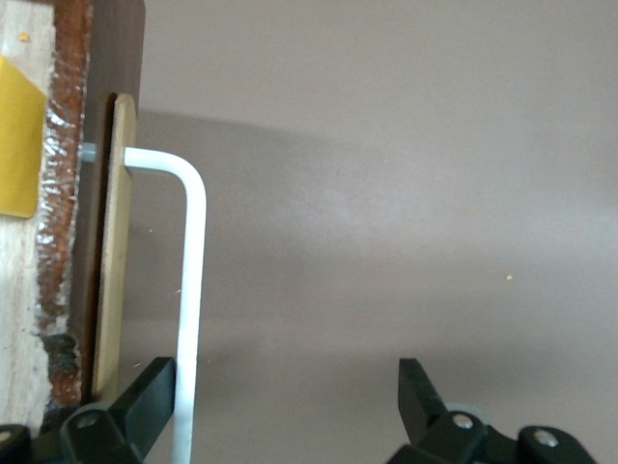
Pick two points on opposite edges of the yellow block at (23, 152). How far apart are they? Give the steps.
True size ≈ 4.1 cm
Edges: (23, 73), (23, 217)
Apparent size = 217 - 73 = 144 px
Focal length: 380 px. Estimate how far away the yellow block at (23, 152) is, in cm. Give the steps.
Distance = focal length * true size / apparent size = 380 * 4.1 / 144 = 10.8 cm
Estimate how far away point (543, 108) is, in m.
0.400
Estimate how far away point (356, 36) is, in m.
0.342
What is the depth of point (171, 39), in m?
0.297
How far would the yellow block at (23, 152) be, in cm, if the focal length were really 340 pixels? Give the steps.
Distance = focal length * true size / apparent size = 340 * 4.1 / 144 = 9.7 cm
